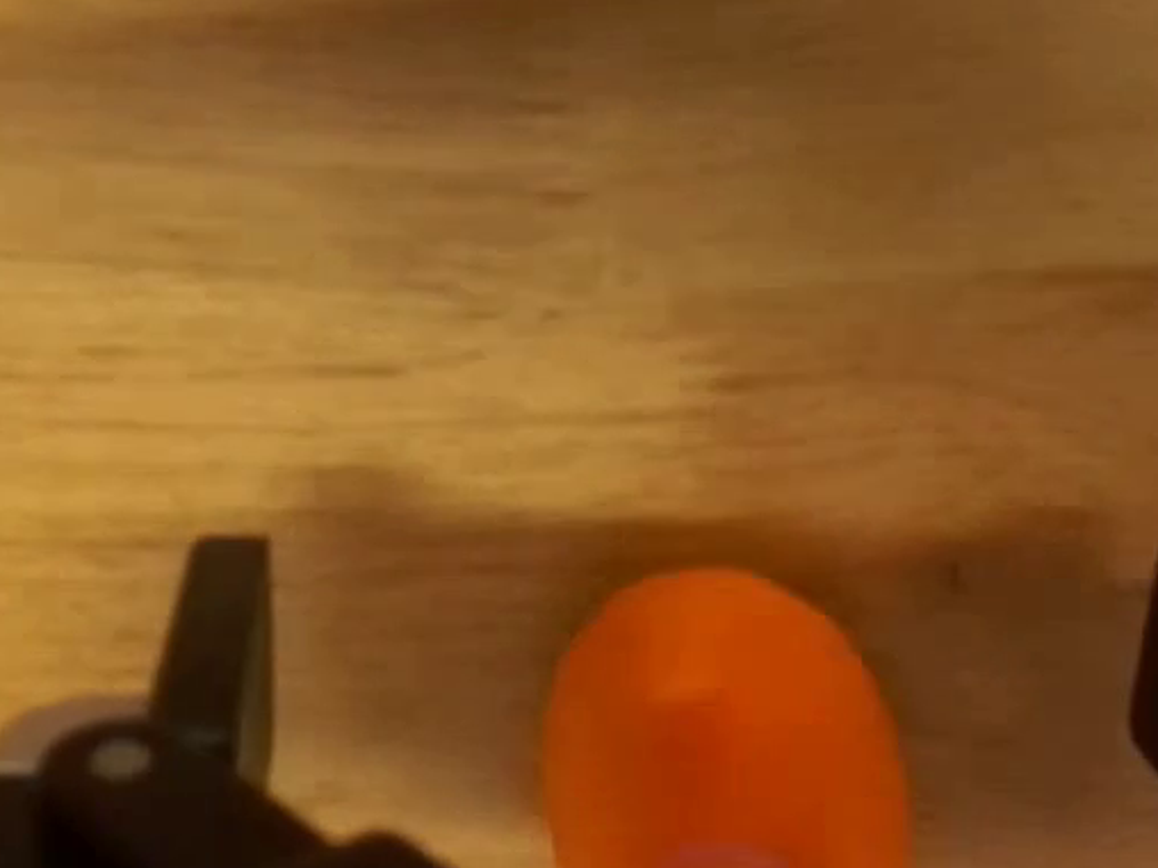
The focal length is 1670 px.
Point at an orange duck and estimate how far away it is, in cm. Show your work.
Location: (719, 734)
Endpoints: (540, 783), (899, 757)
Apparent size = √((899 - 540)² + (783 - 757)²) = 360 px
Actual size ≈ 3.6 cm
Depth = focal length × actual size / apparent size = 1670 × 3.6 / 360 = 16.7 cm
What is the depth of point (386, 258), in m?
0.175
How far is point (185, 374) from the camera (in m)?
0.183
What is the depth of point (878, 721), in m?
0.171
